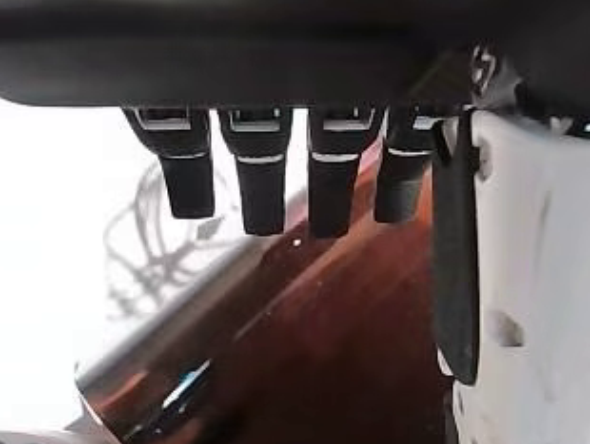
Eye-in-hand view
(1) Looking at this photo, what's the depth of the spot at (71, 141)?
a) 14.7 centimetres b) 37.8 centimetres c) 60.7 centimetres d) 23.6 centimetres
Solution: c
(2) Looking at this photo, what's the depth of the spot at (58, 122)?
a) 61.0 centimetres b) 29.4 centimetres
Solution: a
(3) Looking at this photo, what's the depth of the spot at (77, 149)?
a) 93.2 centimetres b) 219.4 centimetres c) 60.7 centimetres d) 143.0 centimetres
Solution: c
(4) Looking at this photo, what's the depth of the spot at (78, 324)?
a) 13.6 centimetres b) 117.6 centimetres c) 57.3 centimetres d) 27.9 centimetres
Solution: c
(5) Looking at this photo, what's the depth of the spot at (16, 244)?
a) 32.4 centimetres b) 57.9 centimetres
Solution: b
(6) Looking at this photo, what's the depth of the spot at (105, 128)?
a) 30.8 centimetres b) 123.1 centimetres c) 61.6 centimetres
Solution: c
